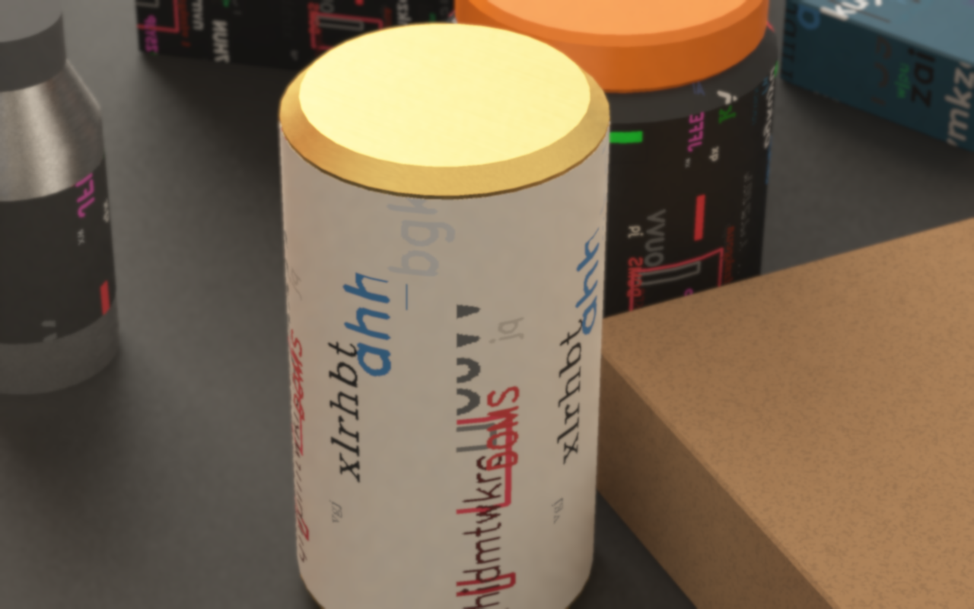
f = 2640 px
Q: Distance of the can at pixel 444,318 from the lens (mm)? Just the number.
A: 517
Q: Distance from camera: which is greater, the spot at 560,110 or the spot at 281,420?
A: spot at 281,420
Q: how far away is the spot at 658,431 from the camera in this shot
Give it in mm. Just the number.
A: 578
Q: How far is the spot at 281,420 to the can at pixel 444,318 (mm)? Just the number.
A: 132
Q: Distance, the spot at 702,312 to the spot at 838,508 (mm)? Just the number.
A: 76
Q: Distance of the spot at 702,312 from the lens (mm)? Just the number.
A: 608
